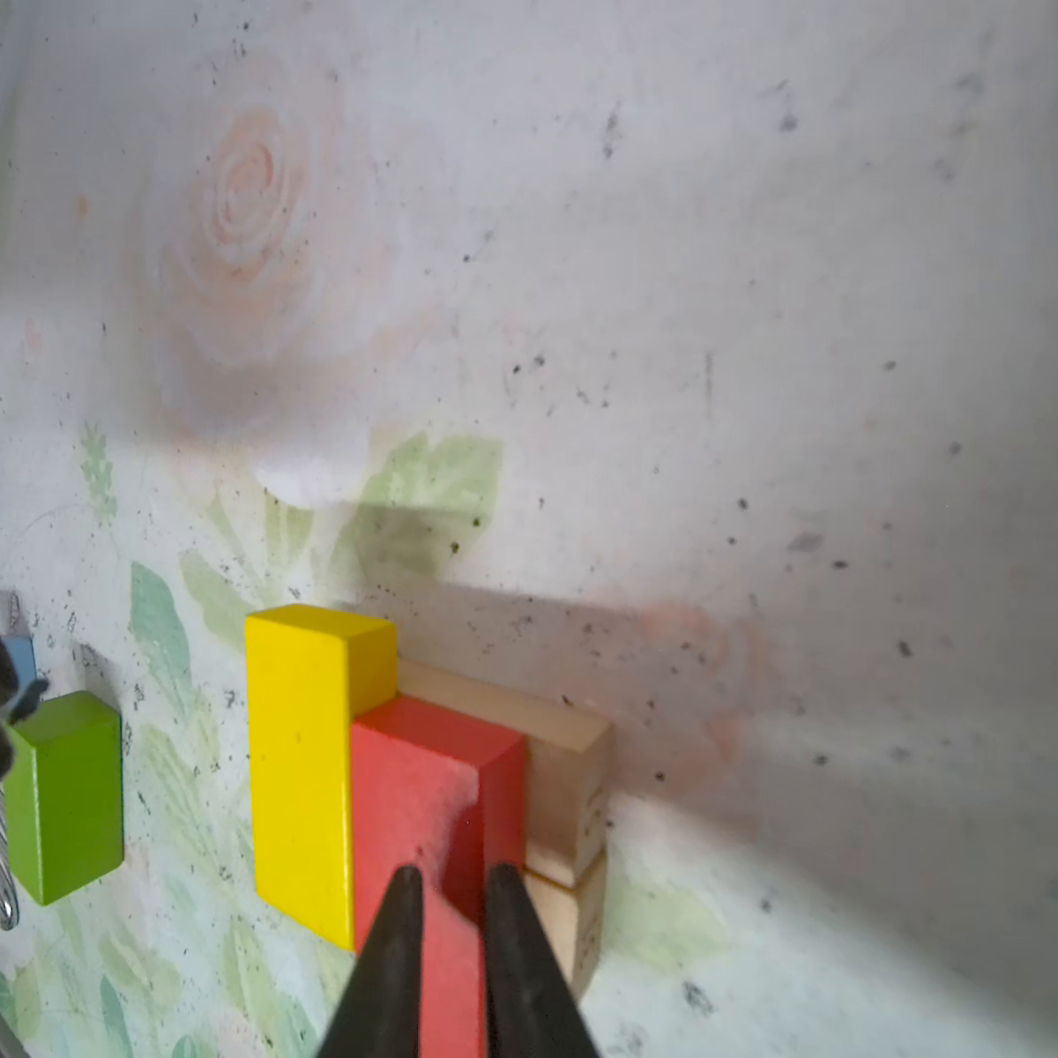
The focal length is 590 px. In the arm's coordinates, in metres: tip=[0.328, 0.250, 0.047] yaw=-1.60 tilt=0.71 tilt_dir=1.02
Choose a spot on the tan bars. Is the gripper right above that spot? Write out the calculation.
Tan bars: pixel (565, 787)
Where the gripper would land: (459, 887)
Offset right in the picture ~ 0.011 m
Offset up in the picture ~ 0.012 m
Picture right, in the arm's axes = (cos(yaw), sin(yaw)) = (cos(-1.60), sin(-1.60)) = (-0.029, -1.000)
Picture up, in the arm's axes = (-sin(yaw), cos(yaw)) = (1.000, -0.029)
Move = offset right * picture right + offset up * picture up = 0.011 * (-0.029, -1.000) + 0.012 * (1.000, -0.029) = (0.012, -0.011) m
New position = tip + move = (0.328, 0.250) + (0.012, -0.011) = (0.340, 0.239) m
Length of the move = sqrt(0.012**2 + (-0.011)**2) = 0.016 m
Lined up (within 0.02 m)? 0.016 < 0.02, so yes
